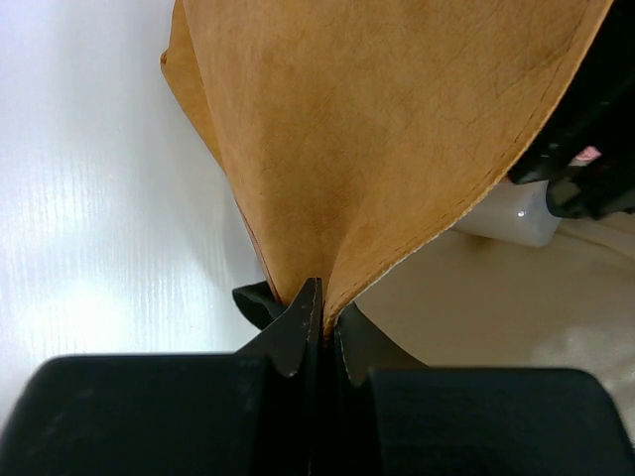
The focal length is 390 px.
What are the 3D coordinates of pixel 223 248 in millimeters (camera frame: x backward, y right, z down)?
(-331, -84, 8)

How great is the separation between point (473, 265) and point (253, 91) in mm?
202

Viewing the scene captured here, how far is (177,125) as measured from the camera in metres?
0.297

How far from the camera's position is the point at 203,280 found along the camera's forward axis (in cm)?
32.7

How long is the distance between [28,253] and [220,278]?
0.137 meters

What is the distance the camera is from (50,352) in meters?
0.283

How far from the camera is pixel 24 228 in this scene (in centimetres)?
26.3

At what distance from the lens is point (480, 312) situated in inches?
10.49

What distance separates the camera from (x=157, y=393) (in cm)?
3.2

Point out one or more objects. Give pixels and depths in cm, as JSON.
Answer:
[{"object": "canvas bag", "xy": [377, 149], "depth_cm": 13.2}]

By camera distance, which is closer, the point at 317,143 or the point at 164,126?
the point at 317,143

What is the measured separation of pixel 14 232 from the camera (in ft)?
0.857

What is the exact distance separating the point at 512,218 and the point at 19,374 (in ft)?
1.199

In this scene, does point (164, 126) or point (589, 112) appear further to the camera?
point (164, 126)

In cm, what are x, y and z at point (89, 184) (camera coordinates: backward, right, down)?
(-27.7, -16.8, -3.9)

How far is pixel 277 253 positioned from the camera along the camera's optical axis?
0.163 m

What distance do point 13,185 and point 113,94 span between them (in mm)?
91

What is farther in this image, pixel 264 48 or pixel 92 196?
pixel 92 196
